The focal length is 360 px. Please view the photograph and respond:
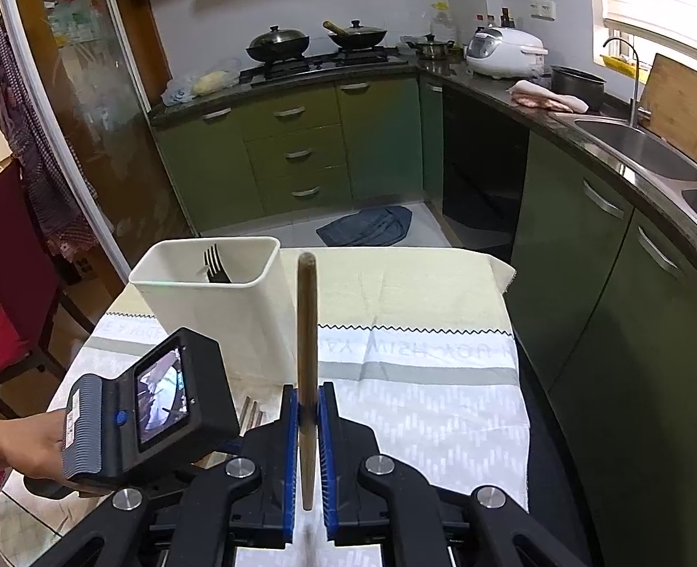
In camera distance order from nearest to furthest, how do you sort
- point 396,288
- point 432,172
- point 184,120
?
point 396,288, point 184,120, point 432,172

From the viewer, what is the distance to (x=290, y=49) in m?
1.493

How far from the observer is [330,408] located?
4.15 inches

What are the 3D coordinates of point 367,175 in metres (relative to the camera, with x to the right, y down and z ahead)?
(0.110, -0.570, 1.841)

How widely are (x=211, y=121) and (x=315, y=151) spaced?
530 mm

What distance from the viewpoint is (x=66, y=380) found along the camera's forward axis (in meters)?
0.403

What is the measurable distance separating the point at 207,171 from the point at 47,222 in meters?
0.846

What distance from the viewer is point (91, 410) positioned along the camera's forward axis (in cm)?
18.5

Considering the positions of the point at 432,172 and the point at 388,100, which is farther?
the point at 432,172

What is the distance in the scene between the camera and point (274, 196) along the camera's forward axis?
183.2 centimetres

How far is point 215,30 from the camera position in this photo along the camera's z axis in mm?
1588

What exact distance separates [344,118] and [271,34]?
1.891ft

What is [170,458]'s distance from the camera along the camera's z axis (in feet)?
0.564

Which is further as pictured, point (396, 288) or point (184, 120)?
point (184, 120)

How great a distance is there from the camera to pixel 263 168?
1.704 metres

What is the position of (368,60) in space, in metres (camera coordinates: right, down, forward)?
(0.137, -1.128, 1.572)

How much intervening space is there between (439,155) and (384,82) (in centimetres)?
43.3

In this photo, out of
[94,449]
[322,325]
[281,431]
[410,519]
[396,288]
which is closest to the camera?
[410,519]

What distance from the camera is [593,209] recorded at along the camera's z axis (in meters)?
0.658

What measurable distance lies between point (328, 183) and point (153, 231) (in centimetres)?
91.0

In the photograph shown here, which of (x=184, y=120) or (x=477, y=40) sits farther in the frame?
(x=184, y=120)

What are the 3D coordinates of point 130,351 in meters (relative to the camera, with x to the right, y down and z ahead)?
(-0.307, 0.093, 0.436)

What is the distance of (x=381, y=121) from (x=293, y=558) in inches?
69.02
